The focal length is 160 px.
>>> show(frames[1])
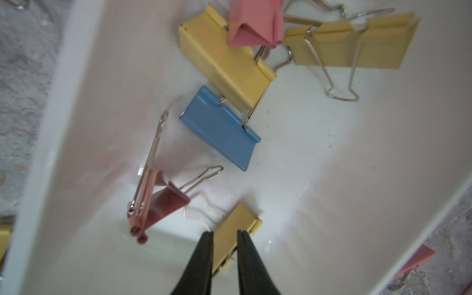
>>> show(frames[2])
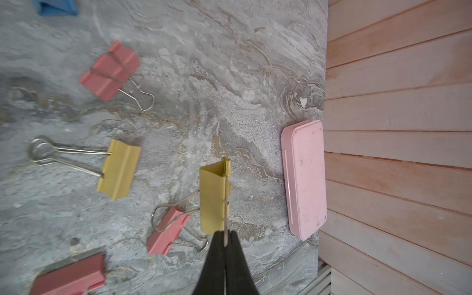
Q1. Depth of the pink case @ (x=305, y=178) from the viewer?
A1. 0.293 metres

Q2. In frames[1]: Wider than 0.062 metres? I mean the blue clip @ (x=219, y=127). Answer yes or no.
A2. no

